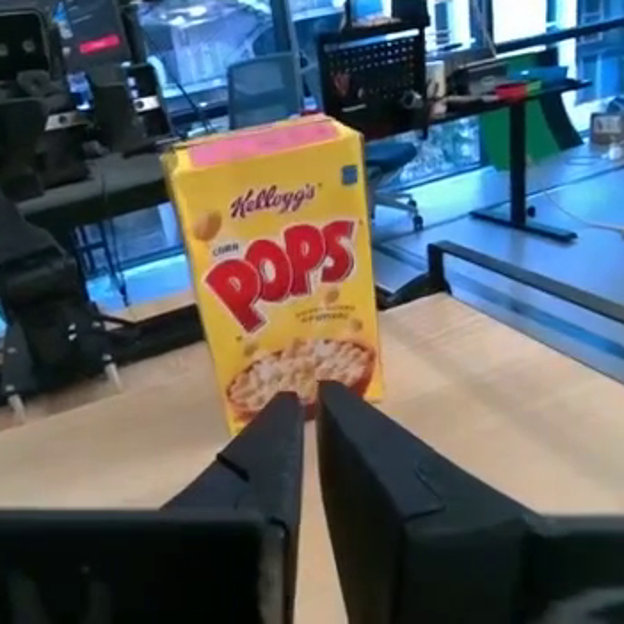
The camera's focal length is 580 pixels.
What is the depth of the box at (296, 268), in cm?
23.3
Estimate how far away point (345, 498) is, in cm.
8.2
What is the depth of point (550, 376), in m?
0.258
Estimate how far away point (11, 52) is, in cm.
40.1
